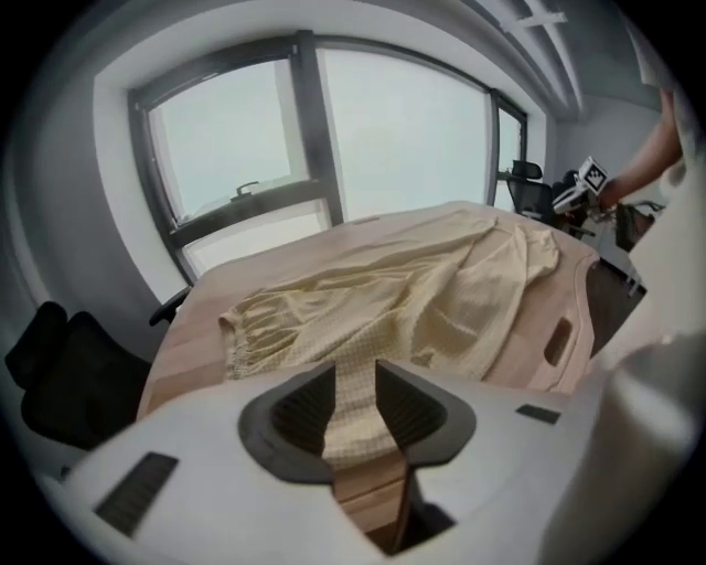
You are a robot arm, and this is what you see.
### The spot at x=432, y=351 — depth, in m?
0.180 metres

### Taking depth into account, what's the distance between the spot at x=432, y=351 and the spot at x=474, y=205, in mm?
903 millimetres

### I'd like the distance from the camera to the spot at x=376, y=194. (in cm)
100.4 centimetres

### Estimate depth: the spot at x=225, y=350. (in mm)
227 millimetres

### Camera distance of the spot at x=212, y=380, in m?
0.182 metres

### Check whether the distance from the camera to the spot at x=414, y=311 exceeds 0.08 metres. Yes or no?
yes

